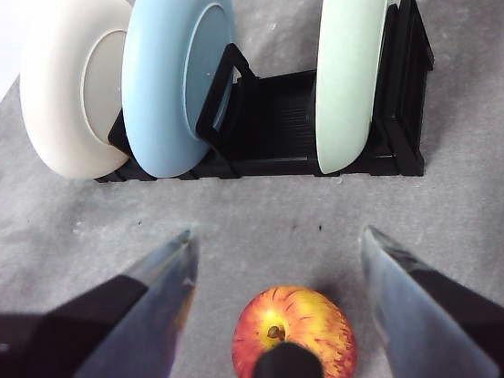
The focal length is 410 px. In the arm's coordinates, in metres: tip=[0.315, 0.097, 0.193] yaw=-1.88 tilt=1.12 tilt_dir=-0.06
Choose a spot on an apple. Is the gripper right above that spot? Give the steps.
Apple: at (287, 313)
Going straight down, the gripper lands at: (405, 365)
Gap right in the image ~ -0.052 m
Gap up in the image ~ 0.019 m
Image right, in the arm's axes = (cos(yaw), sin(yaw)) = (cos(-1.88), sin(-1.88)) = (-0.304, -0.953)
Image up, in the arm's axes = (-sin(yaw), cos(yaw)) = (0.953, -0.304)
Move = gap right * image right + gap up * image up = -0.052 * (-0.304, -0.953) + 0.019 * (0.953, -0.304) = (0.034, 0.044) m
New position = tip + move = (0.315, 0.097) + (0.034, 0.044) = (0.349, 0.141) m
Length of the move = sqrt(0.034**2 + 0.044**2) = 0.056 m
Lined up (within 0.02 m)? 0.056 >= 0.02, so no
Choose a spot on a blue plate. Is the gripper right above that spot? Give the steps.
Blue plate: at (180, 31)
Going straight down, the gripper lands at: (405, 365)
Gap right in the image ~ -0.088 m
Gap up in the image ~ 0.190 m
Image right, in the arm's axes = (cos(yaw), sin(yaw)) = (cos(-1.88), sin(-1.88)) = (-0.304, -0.953)
Image up, in the arm's axes = (-sin(yaw), cos(yaw)) = (0.953, -0.304)
Move = gap right * image right + gap up * image up = -0.088 * (-0.304, -0.953) + 0.190 * (0.953, -0.304) = (0.208, 0.026) m
New position = tip + move = (0.315, 0.097) + (0.208, 0.026) = (0.523, 0.123) m
Length of the move = sqrt(0.208**2 + 0.026**2) = 0.210 m
Lined up (within 0.02 m)? 0.210 >= 0.02, so no
